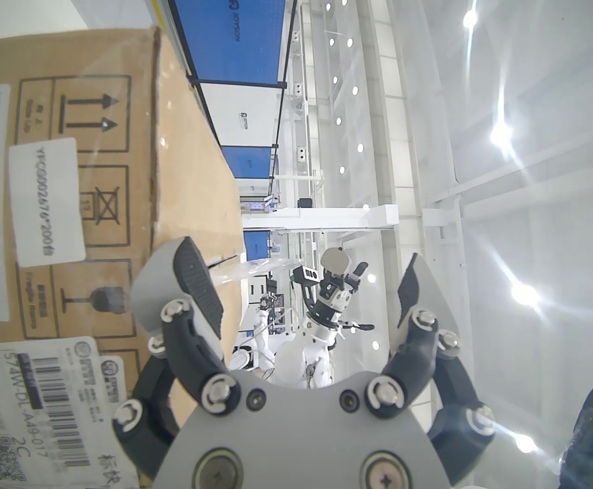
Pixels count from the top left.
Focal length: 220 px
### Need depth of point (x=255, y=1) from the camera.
169.9 centimetres

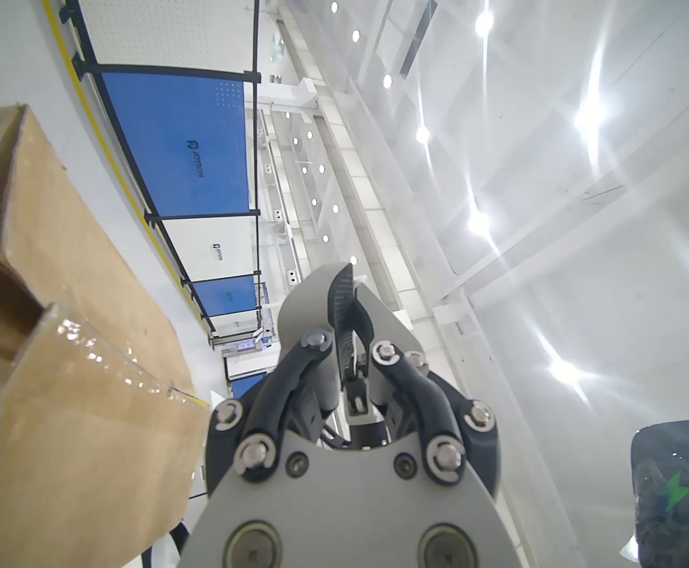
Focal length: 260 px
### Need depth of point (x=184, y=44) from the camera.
152.7 centimetres

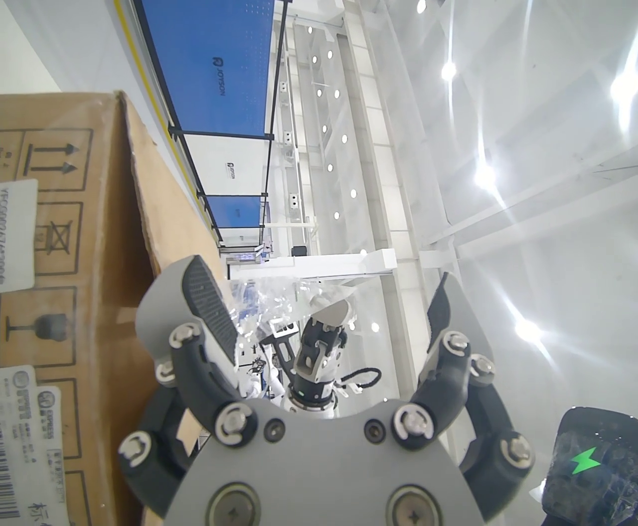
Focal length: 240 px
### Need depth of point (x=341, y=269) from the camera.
762.2 centimetres

